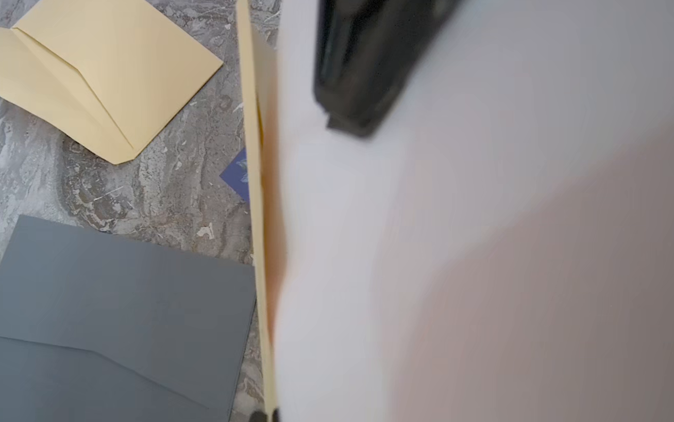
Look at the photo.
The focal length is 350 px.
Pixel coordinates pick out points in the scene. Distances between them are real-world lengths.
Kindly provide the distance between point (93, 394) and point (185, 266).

10.4 centimeters

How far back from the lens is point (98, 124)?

27.4 centimeters

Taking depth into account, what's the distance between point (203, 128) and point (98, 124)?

9.7 centimeters

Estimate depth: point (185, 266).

23.9 centimeters

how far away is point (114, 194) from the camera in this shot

25.7 centimeters

